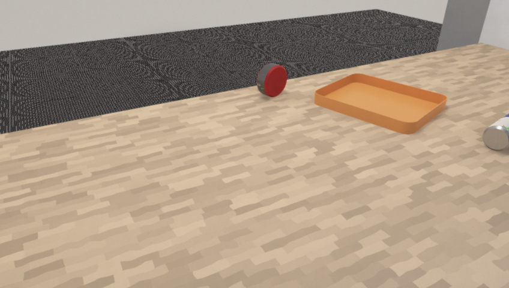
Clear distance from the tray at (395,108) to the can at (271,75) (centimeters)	8.6 cm
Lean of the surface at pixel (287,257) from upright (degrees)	90°
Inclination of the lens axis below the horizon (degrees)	29°
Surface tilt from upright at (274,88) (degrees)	0°
